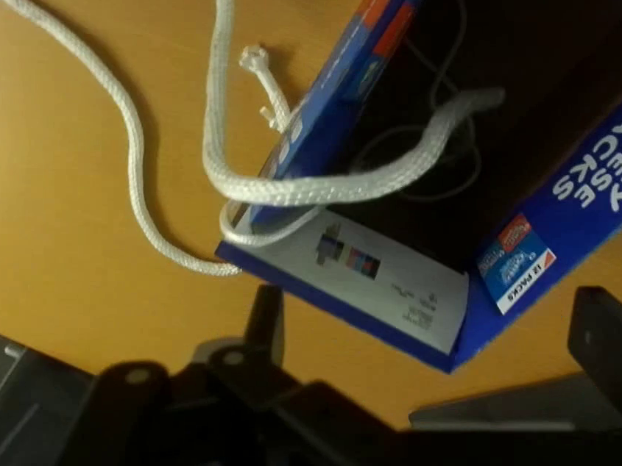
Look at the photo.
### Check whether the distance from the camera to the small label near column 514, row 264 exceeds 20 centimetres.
Yes.

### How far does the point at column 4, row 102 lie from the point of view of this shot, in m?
0.539 metres.

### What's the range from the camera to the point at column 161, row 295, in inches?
24.9 inches.

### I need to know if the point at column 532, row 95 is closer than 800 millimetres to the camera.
Yes.

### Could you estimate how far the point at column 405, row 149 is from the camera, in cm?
49.2 centimetres.

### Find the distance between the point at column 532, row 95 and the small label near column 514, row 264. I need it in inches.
7.9 inches.

